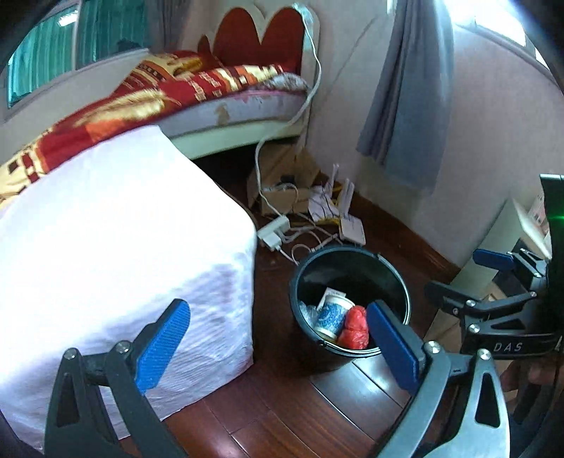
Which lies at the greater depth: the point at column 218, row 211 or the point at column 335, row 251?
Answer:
point at column 335, row 251
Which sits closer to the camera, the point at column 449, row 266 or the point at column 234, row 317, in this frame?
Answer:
point at column 234, row 317
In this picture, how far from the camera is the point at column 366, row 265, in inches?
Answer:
17.9
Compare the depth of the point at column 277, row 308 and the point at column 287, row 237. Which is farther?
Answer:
point at column 287, row 237
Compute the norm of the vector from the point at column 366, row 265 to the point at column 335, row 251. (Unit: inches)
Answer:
3.3
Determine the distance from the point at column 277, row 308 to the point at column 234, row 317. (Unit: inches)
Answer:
15.4
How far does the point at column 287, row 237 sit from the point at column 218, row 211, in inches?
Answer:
24.3
